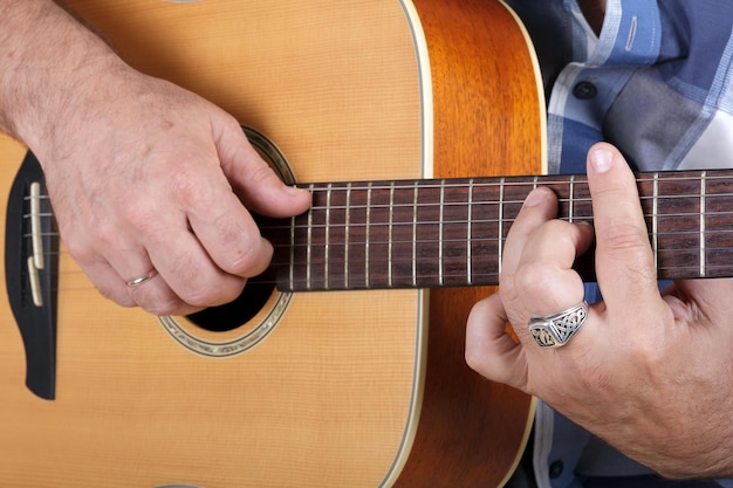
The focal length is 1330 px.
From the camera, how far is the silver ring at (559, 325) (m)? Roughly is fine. 0.64 metres
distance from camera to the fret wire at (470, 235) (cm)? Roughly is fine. 70 centimetres
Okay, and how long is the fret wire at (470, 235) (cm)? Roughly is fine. 6 centimetres
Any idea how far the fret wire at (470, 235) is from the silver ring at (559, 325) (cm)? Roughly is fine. 8 centimetres
